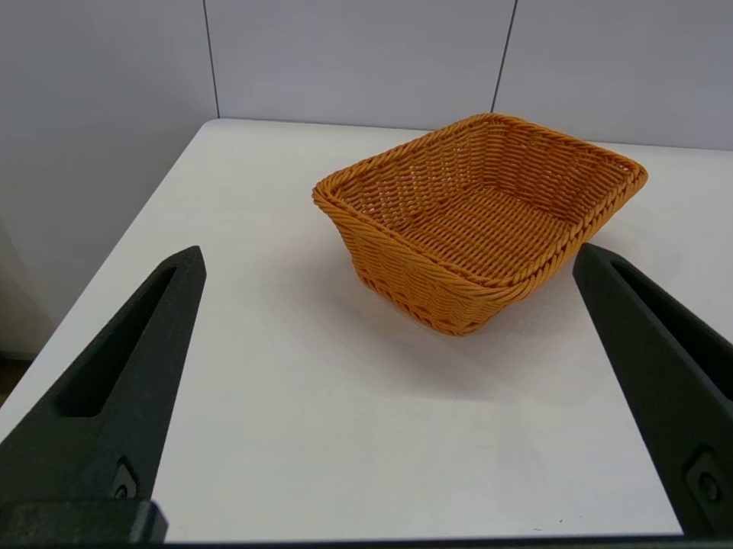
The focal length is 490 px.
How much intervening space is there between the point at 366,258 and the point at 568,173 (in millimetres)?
268

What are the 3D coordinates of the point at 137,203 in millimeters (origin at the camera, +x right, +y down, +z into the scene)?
(-385, -120, 824)

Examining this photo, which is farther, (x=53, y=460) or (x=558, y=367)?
(x=558, y=367)

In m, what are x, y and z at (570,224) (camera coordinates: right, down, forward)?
(0.228, -0.056, 0.552)

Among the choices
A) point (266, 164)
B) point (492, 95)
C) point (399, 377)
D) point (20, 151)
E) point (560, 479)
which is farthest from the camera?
point (20, 151)

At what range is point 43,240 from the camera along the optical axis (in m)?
0.887

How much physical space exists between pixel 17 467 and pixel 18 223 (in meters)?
0.991

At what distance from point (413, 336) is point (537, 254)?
18.7 cm

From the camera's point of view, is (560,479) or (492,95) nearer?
(560,479)

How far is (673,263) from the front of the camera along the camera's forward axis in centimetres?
52.1

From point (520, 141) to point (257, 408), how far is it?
41.4 centimetres

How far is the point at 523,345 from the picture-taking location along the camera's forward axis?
0.412 m

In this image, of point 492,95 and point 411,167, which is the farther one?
point 492,95

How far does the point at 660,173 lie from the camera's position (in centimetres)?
68.6

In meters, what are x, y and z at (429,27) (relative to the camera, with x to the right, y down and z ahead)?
(0.081, -0.318, 0.637)

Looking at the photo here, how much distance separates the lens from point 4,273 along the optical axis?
3.116ft

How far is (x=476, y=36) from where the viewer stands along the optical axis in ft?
2.111

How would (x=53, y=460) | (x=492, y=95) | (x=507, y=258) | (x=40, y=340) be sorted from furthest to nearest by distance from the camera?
1. (x=40, y=340)
2. (x=492, y=95)
3. (x=507, y=258)
4. (x=53, y=460)

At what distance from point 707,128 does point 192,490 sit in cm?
82.9

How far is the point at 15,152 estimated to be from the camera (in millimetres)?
771

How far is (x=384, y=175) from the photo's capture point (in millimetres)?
479

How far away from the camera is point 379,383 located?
0.368 meters

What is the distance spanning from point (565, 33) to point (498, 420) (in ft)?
1.758
